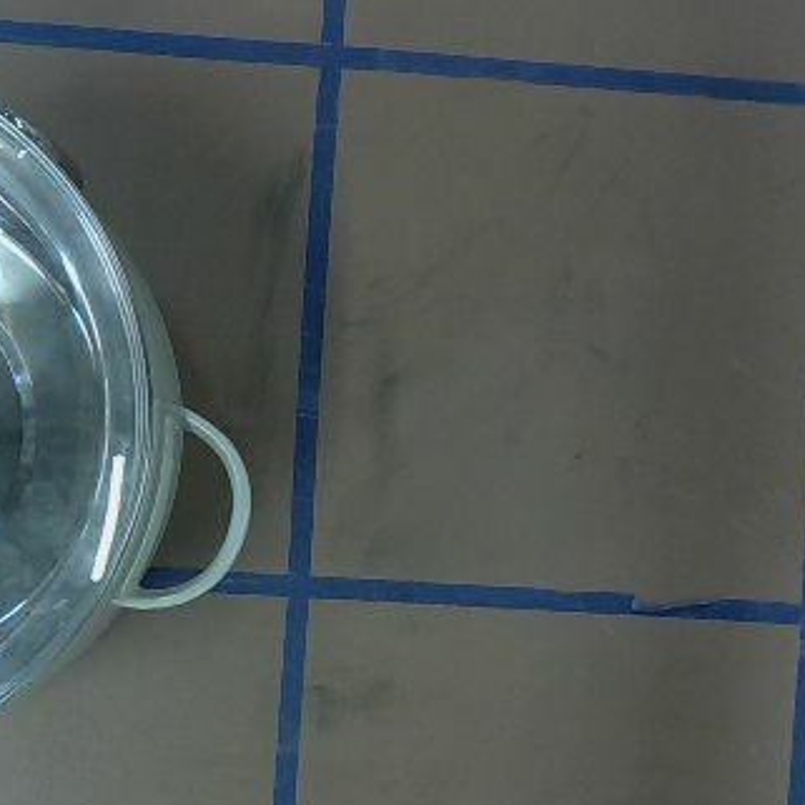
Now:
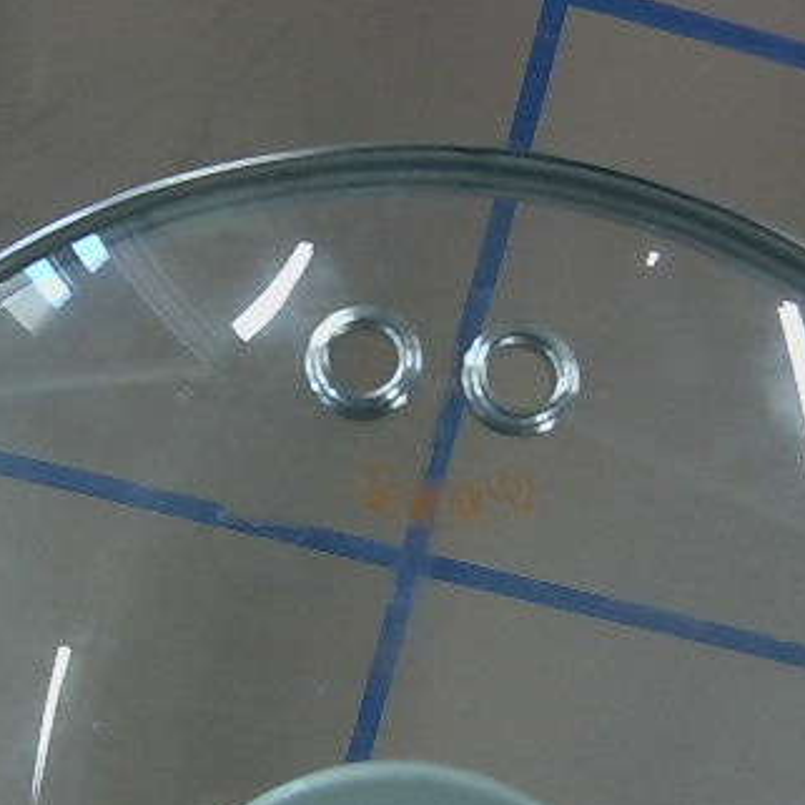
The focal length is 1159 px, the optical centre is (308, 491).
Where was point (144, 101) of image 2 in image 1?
[508, 254]
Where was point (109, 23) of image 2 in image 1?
[467, 194]
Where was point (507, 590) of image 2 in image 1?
out of view
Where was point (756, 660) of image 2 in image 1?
out of view
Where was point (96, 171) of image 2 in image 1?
[476, 321]
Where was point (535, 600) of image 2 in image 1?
out of view
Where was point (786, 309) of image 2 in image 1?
out of view
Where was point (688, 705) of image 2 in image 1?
out of view
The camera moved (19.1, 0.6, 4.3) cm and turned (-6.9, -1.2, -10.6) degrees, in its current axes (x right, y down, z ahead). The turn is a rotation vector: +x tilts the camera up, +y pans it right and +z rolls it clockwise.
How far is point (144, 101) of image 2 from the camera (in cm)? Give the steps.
Match in image 1: (508, 254)
Lens distortion: small
Without the rotation = (508, 254) rotated by (6.9, 1.2, 10.6) degrees = (594, 149)
Shift in x = 594 − 144 = 450 px
Pixels from centre = 594 − 308 = 286 px
Depth = (focal length × move right − pixels from centre × move ahead) ÷ shift = (1159 × 19.1 − 286 × 4.3) ÷ 450 = (22136.9 − 1229.8) ÷ 450 = 20907.1 ÷ 450 = 46.5 cm
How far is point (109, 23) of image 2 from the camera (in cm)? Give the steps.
Match in image 1: (467, 194)
Lens distortion: small
Without the rotation = (467, 194) rotated by (6.9, 1.2, 10.6) degrees = (566, 78)
Shift in x = 566 − 109 = 457 px
Pixels from centre = 566 − 308 = 258 px
Depth = (focal length × move right − pixels from centre × move ahead) ÷ shift = (1159 × 19.1 − 258 × 4.3) ÷ 457 = (22136.9 − 1109.4) ÷ 457 = 21027.5 ÷ 457 = 46.0 cm
